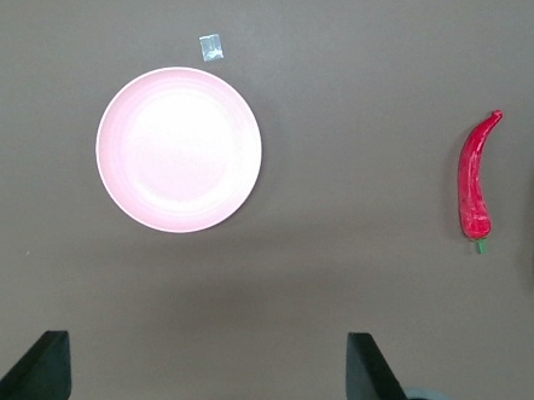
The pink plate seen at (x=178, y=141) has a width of twenty centimetres.
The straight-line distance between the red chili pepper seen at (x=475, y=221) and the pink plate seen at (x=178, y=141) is thirty-seven centimetres.
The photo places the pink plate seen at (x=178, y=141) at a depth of fifty-seven centimetres.
